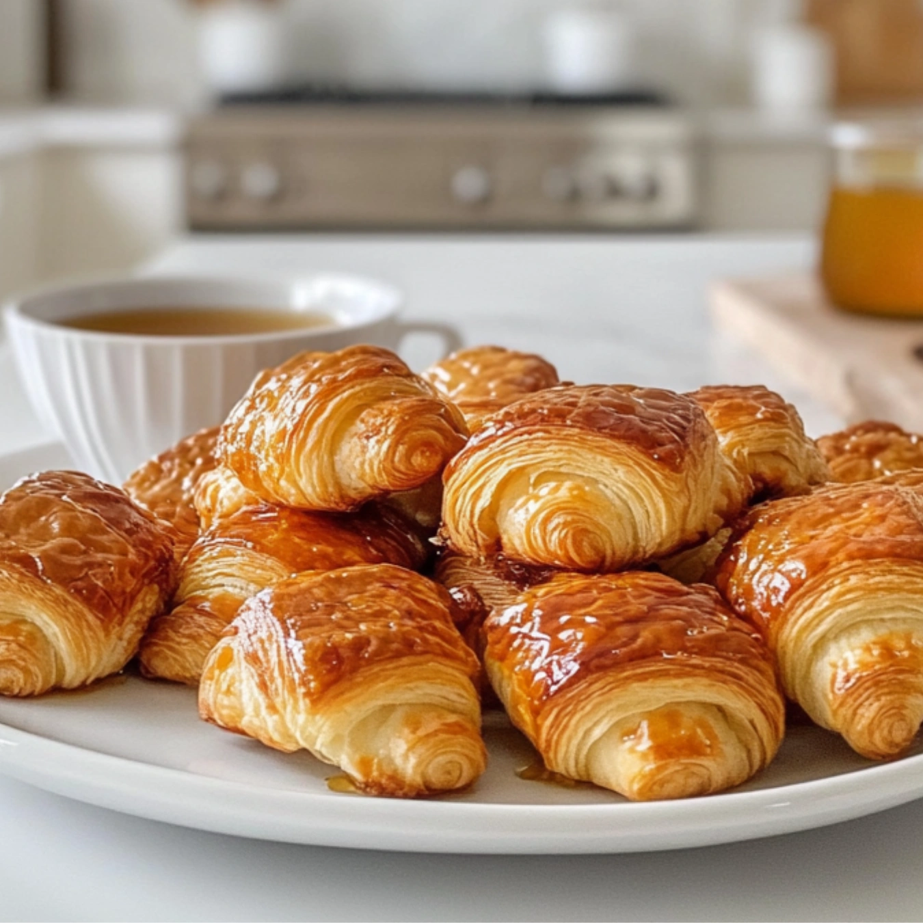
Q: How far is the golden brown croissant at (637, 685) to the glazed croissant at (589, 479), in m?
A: 0.068
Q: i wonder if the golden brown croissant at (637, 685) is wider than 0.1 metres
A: no
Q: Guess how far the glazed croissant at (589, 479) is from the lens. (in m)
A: 0.633
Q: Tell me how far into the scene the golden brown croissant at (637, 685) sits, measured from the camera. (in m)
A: 0.593
